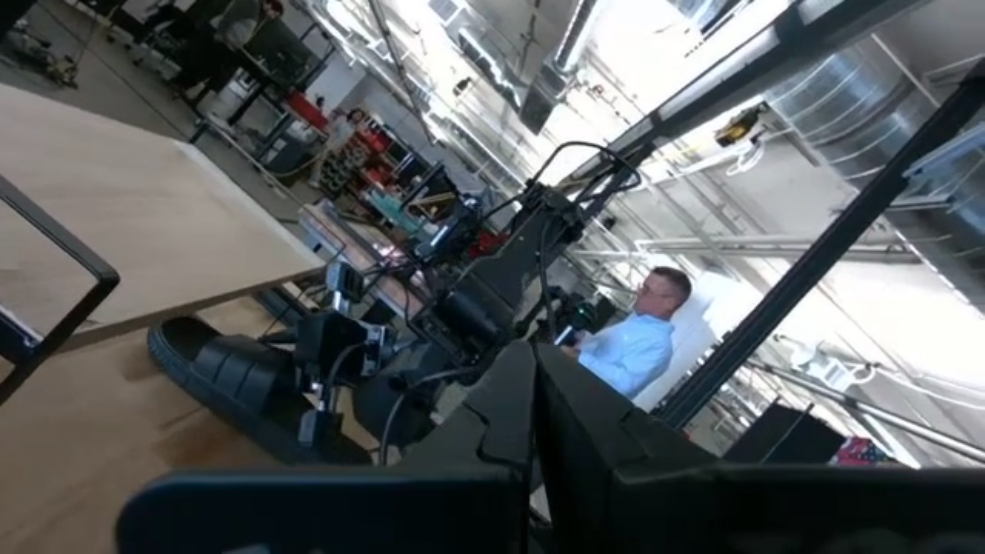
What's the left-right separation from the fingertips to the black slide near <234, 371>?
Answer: 10.1 in to the left
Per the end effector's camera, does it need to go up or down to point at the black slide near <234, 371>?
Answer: Down
